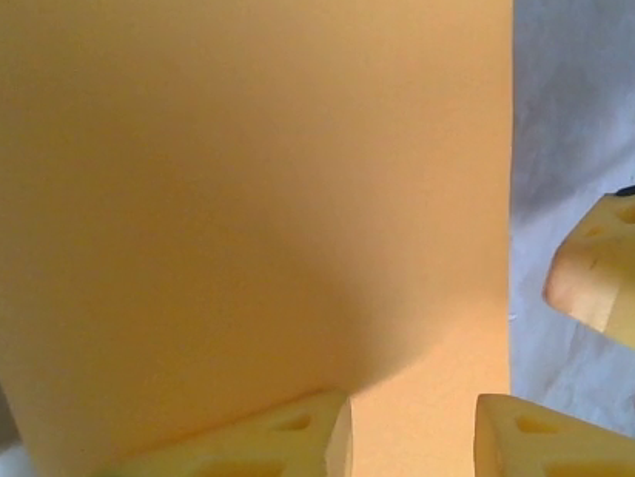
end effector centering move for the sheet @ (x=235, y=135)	2 cm to the left, 4 cm up
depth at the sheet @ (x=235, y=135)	8 cm
